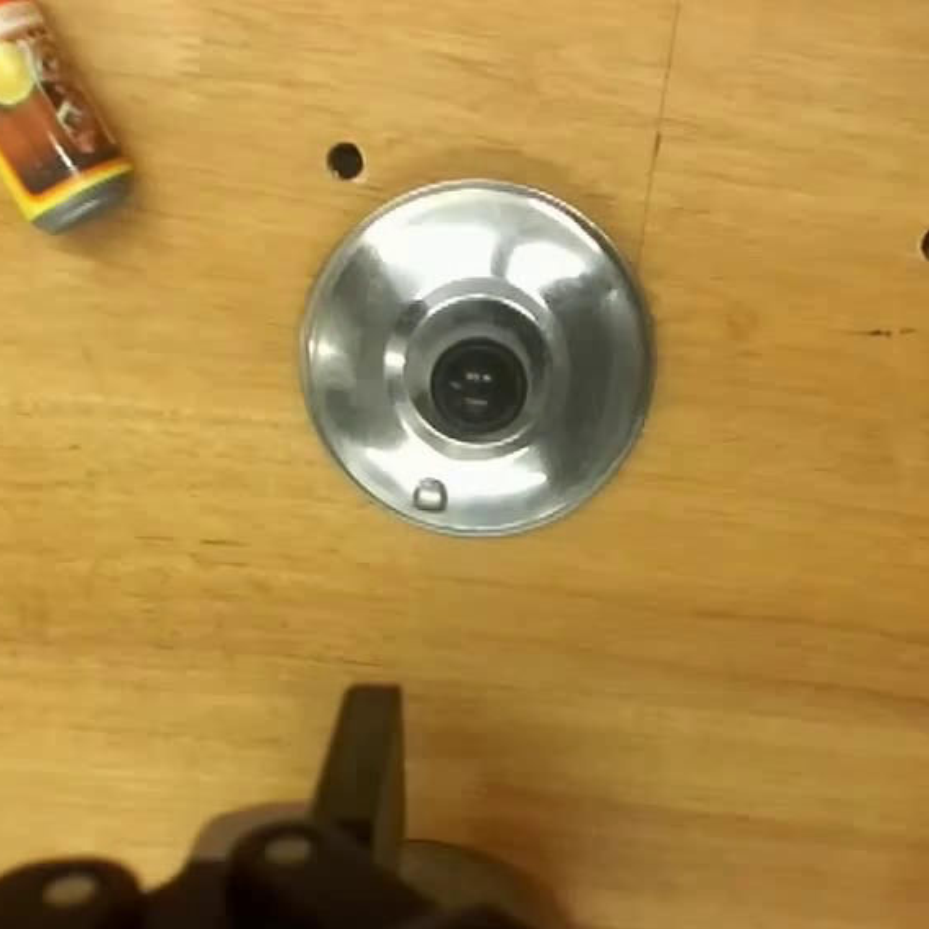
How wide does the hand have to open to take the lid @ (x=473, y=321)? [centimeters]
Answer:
9.4 cm
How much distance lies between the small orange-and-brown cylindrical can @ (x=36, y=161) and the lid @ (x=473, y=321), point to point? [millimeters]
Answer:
111 mm
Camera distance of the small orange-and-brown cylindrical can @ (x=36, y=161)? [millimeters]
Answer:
285 mm
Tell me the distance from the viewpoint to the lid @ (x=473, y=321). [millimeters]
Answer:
311 mm
